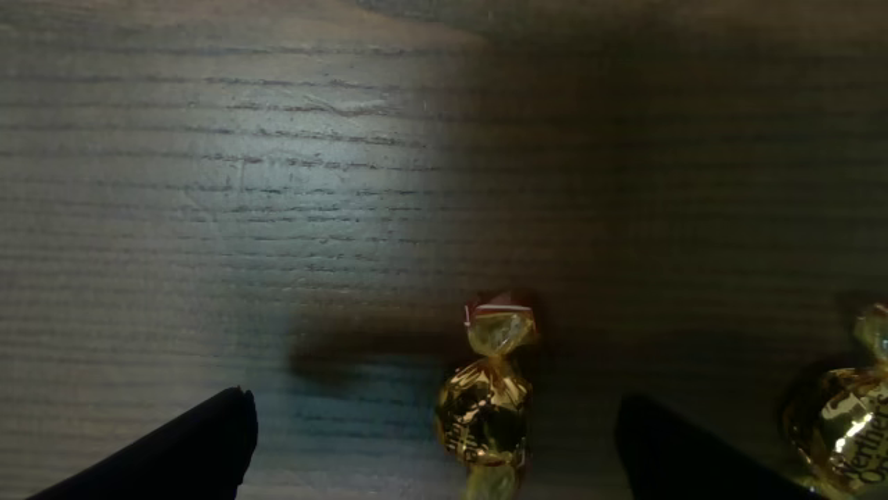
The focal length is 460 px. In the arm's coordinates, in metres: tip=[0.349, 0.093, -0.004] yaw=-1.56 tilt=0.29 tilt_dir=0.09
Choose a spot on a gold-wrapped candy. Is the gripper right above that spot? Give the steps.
Gold-wrapped candy: pixel (486, 393)
Where the gripper would land: (443, 394)
Offset right in the picture ≈ 0.010 m
Offset up in the picture ≈ 0.001 m
Picture right, in the arm's axes = (cos(yaw), sin(yaw)) = (cos(-1.56), sin(-1.56)) = (0.011, -1.000)
Picture up, in the arm's axes = (-sin(yaw), cos(yaw)) = (1.000, 0.011)
Move = offset right · picture right + offset up · picture up = 0.010 · (0.011, -1.000) + 0.001 · (1.000, 0.011) = (0.001, -0.010) m
Goal = tip + move = (0.349, 0.093) + (0.001, -0.010) = (0.350, 0.083) m
Distance to move = √(0.001² + (-0.010)²) = 0.010 m
Lined up (within 0.02 m)? 0.010 < 0.02, so yes
